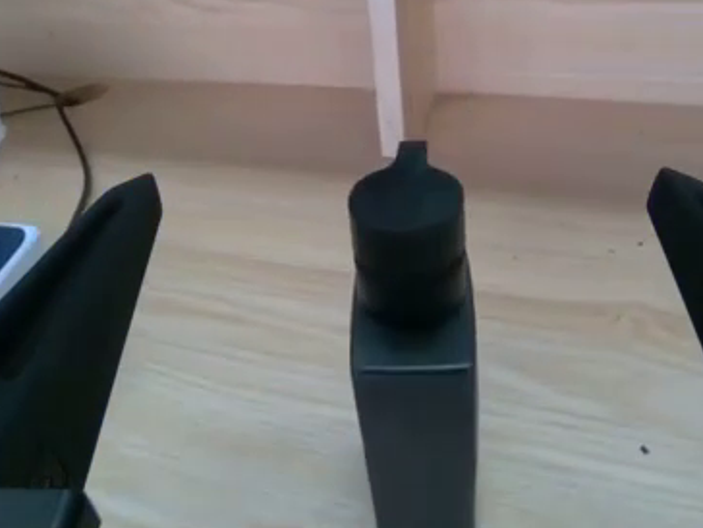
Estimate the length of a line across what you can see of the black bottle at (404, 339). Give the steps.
Real span ~ 3.2 cm
Endpoints: (351, 341), (473, 338)
Span in the image = sqrt((473 - 351)**2 + (341 - 338)**2) = 122 px
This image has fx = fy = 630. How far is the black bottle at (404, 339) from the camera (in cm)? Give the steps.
Distance = focal length * real span / span in the image = 630 * 3.2 / 122 = 16.5 cm
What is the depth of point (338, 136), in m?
0.461
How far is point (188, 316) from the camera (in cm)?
33.3
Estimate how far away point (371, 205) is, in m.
0.162
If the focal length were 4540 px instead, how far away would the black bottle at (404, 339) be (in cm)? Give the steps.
Distance = focal length * real span / span in the image = 4540 * 3.2 / 122 = 119.1 cm
